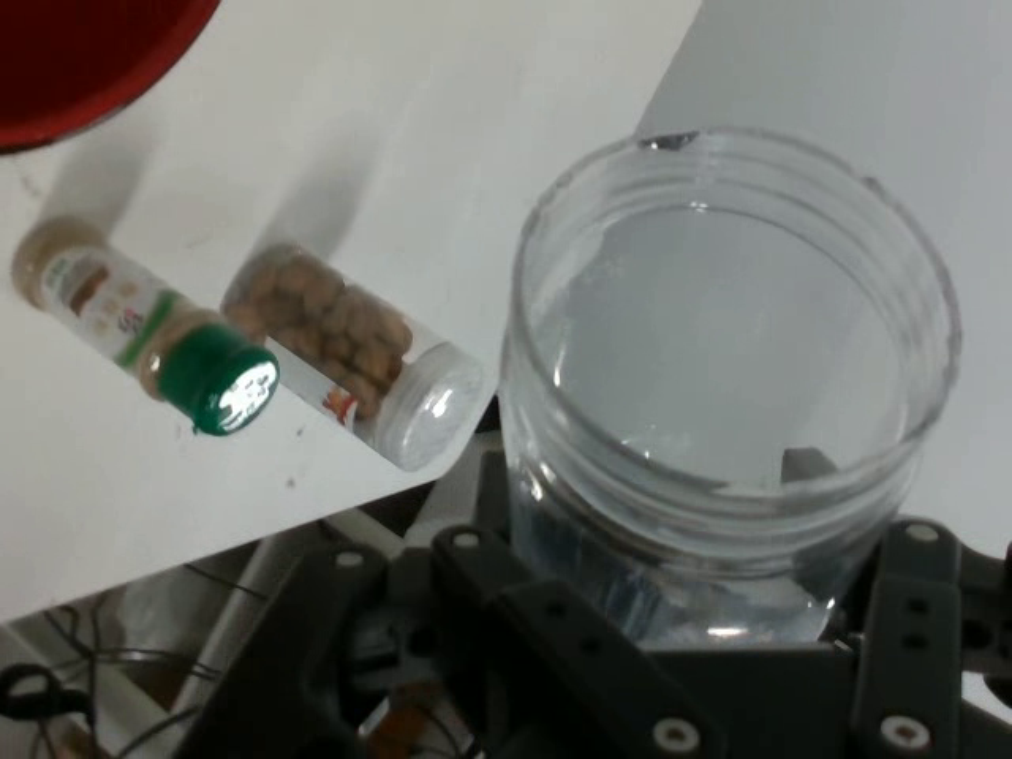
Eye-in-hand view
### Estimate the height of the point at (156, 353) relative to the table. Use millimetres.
~74 mm.

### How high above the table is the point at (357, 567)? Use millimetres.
~234 mm.

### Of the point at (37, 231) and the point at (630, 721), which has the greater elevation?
The point at (630, 721).

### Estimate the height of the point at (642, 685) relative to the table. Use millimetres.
~277 mm.

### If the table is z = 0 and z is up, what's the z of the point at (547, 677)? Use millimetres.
~268 mm.

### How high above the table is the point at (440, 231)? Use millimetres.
~0 mm.

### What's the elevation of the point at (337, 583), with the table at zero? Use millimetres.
~235 mm.

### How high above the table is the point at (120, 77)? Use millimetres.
~59 mm.

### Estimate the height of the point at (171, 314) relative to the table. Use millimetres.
~68 mm.

